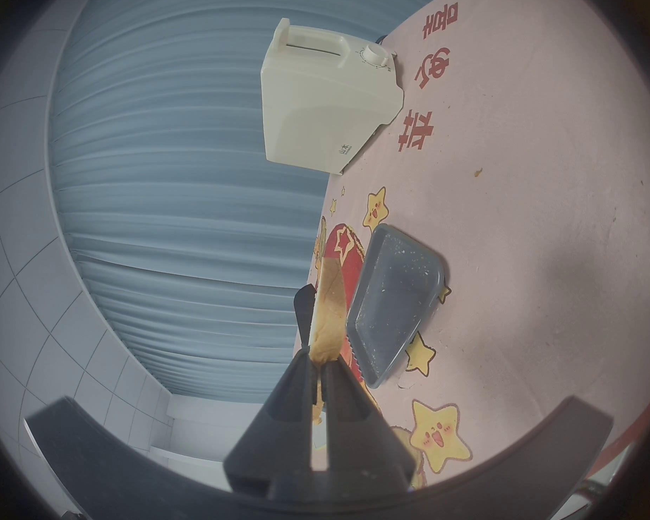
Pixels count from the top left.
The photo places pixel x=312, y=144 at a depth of 0.247 meters.
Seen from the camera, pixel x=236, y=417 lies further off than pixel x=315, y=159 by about 2.106 meters.
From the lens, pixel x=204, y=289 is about 1.112 meters away.
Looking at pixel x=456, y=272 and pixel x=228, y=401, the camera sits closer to pixel x=456, y=272.
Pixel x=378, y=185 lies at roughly 0.215 meters from the camera.
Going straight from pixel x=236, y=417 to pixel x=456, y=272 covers 3.930 meters.
